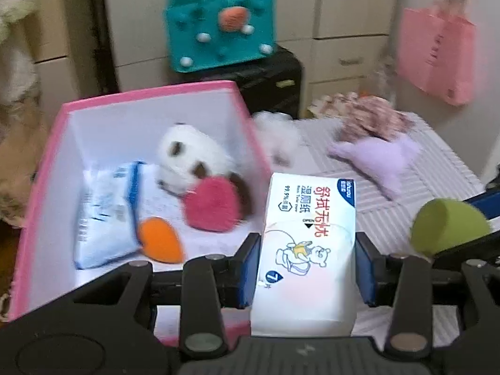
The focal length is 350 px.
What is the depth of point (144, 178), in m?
0.394
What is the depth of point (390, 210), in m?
0.402
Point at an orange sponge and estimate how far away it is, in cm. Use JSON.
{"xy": [160, 243], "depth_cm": 29.8}
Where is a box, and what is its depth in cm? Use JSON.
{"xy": [108, 131], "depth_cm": 36.2}
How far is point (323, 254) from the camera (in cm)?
14.0
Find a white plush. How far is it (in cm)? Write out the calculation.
Location: (184, 148)
Endpoints: (159, 168), (217, 143)
Size in pixels = √((217 − 159)² + (168 − 143)²) = 63 px
Real size ≈ 6.8 cm
Distance from the camera = focal length × real size / size in pixels = 350 × 6.8 / 63 = 37.8 cm
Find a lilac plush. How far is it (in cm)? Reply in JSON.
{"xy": [379, 158], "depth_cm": 42.6}
